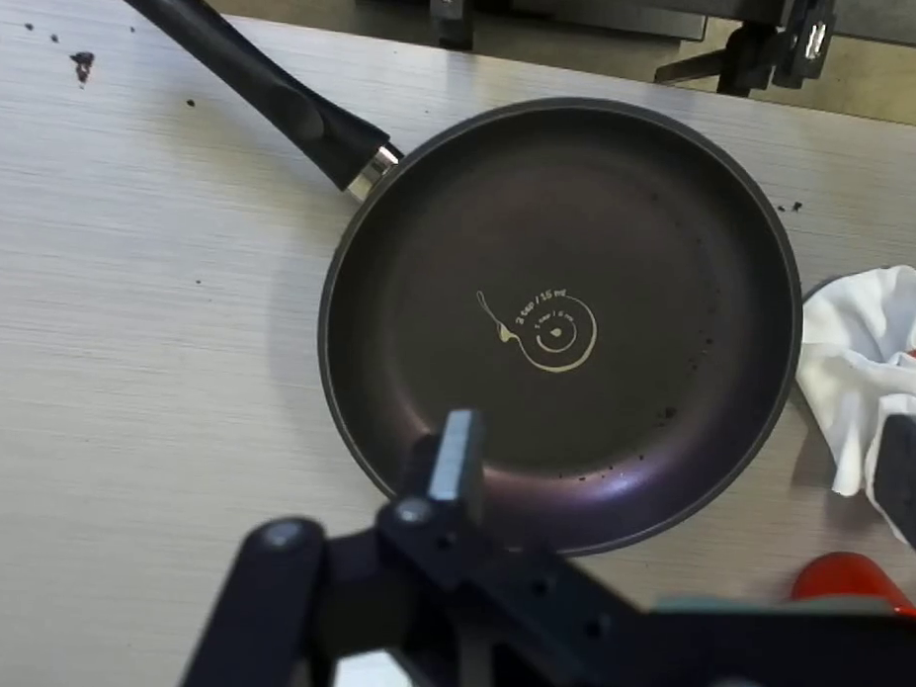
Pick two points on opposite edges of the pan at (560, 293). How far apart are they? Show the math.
Physical span ≈ 26.0 cm
Edge pixels: (386, 492), (478, 115)
Span in pixels = √((478 - 386)² + (492 - 115)²) = 388 px
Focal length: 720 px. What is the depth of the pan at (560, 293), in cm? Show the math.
Depth = focal length × physical span / span in pixels = 720 × 26.0 / 388 = 48.2 cm
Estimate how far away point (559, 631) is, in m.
0.084
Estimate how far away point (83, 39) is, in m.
0.449
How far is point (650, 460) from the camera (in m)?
0.563
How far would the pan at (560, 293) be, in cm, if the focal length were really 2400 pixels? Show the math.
Depth = focal length × physical span / span in pixels = 2400 × 26.0 / 388 = 160.8 cm
